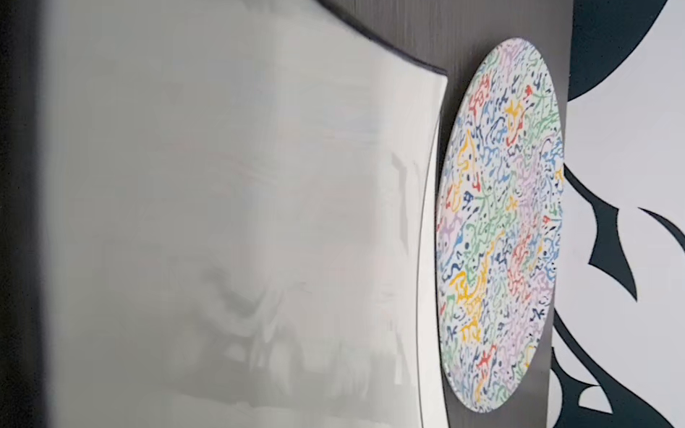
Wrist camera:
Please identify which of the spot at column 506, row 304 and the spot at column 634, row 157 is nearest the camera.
the spot at column 506, row 304
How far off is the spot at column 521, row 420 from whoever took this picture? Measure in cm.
45.9 centimetres
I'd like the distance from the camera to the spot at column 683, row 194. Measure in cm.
47.3 centimetres
